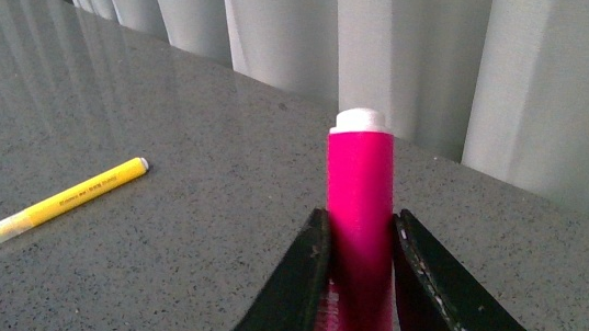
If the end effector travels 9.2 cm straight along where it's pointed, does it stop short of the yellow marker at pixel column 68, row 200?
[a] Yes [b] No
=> [a]
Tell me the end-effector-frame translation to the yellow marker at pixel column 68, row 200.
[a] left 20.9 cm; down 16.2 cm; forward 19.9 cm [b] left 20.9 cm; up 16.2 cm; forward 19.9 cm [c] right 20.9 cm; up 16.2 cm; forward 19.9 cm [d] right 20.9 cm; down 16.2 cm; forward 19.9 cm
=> [a]
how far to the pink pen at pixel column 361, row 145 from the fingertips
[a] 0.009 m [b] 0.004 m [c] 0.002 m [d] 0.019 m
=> [d]
